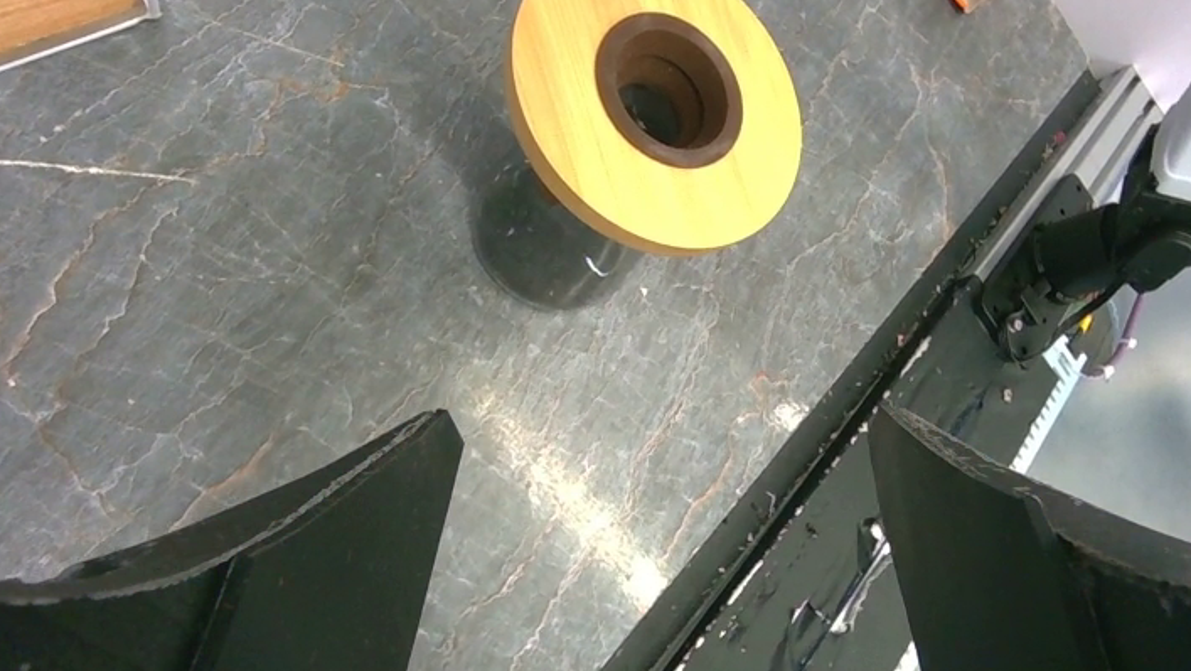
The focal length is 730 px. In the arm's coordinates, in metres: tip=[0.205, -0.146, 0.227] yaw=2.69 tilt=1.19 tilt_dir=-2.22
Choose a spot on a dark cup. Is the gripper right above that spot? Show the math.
Dark cup: at (543, 246)
Where the gripper would land: (455, 483)
Error right in the image ~ 0.037 m
Error up in the image ~ 0.123 m
Image right, in the arm's axes = (cos(yaw), sin(yaw)) = (cos(2.69), sin(2.69)) = (-0.900, 0.436)
Image up, in the arm's axes = (-sin(yaw), cos(yaw)) = (-0.436, -0.900)
Move = error right * image right + error up * image up = 0.037 * (-0.900, 0.436) + 0.123 * (-0.436, -0.900) = (-0.087, -0.095) m
Goal = tip + move = (0.205, -0.146) + (-0.087, -0.095) = (0.118, -0.241) m
Distance to move = sqrt((-0.087)**2 + (-0.095)**2) = 0.129 m
Lined up (within 0.02 m)? 0.129 >= 0.02, so no
